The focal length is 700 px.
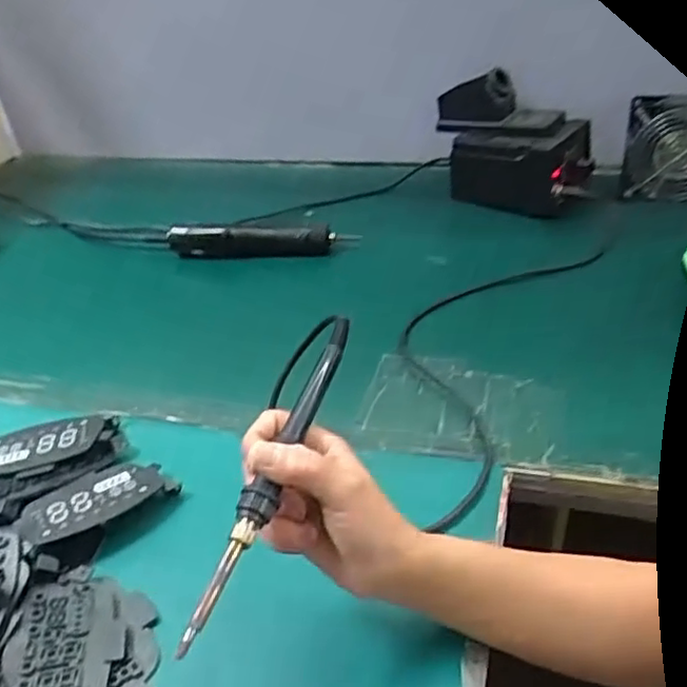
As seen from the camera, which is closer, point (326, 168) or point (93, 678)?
point (93, 678)

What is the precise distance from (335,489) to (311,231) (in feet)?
1.623

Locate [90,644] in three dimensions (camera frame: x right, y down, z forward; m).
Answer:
(-0.158, 0.187, 0.436)

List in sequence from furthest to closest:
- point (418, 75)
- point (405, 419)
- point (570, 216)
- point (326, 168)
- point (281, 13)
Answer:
1. point (418, 75)
2. point (326, 168)
3. point (281, 13)
4. point (570, 216)
5. point (405, 419)

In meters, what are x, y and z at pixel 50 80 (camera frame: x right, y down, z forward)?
(-0.513, -0.460, 1.223)

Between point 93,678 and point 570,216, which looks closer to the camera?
point 93,678

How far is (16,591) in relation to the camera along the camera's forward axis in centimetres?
45.6

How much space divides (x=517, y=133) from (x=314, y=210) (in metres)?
0.272

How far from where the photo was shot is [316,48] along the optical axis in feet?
3.451

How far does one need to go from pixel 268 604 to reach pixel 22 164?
2.987 feet

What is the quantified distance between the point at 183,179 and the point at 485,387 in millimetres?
646

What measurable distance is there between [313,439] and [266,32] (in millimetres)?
770

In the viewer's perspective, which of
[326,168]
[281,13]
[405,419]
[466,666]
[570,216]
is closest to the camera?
[466,666]

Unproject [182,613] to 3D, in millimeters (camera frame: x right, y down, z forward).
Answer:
(-107, 179, 464)

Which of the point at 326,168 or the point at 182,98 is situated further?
the point at 182,98

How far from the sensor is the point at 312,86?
1183mm

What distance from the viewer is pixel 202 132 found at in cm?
133.9

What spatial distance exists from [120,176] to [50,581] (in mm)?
753

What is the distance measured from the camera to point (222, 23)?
3.195 ft

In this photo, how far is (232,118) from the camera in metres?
1.289

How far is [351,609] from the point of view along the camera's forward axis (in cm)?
43.7

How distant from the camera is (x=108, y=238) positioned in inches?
35.79

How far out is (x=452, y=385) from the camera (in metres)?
0.625
